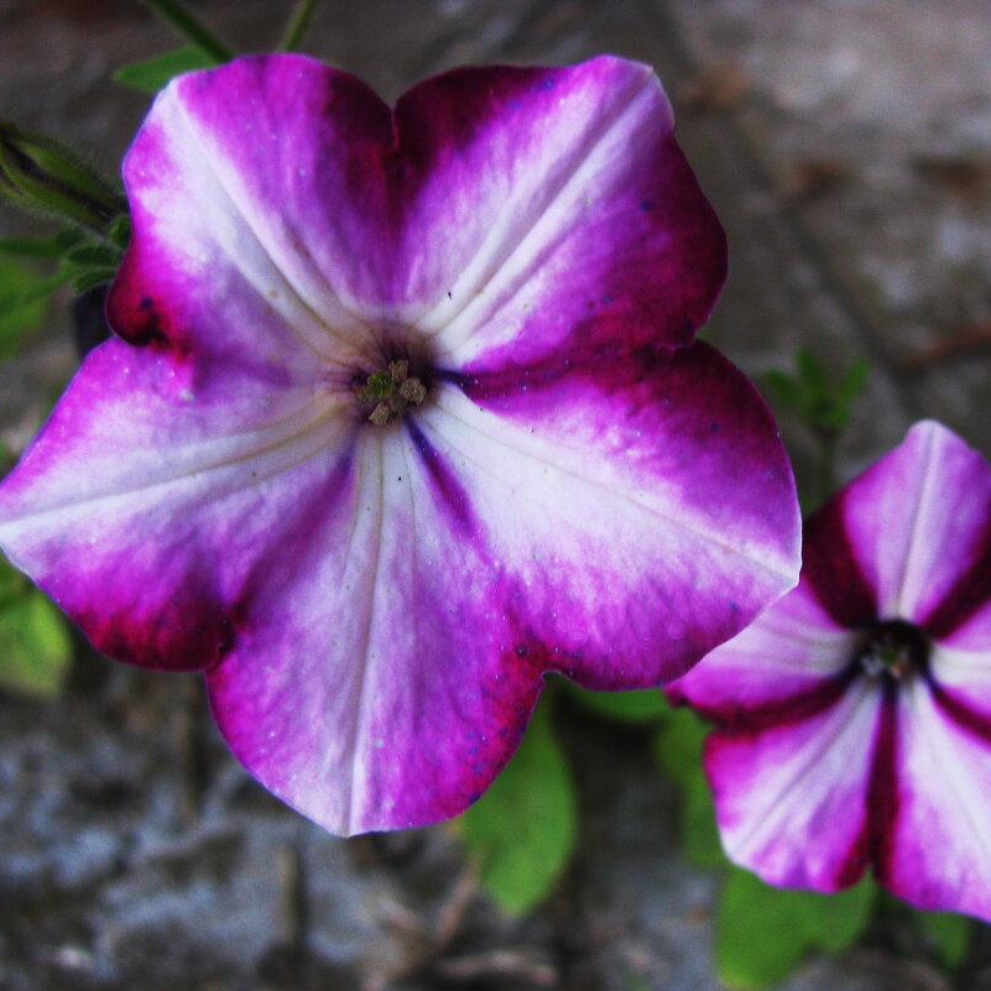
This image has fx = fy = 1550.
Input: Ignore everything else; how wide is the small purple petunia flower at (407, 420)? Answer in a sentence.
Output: Width-wise, the small purple petunia flower at (407, 420) comes in at 6.6 cm.
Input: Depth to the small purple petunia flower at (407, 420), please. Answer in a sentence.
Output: In this image, the depth of the small purple petunia flower at (407, 420) is roughly 14.0 cm.
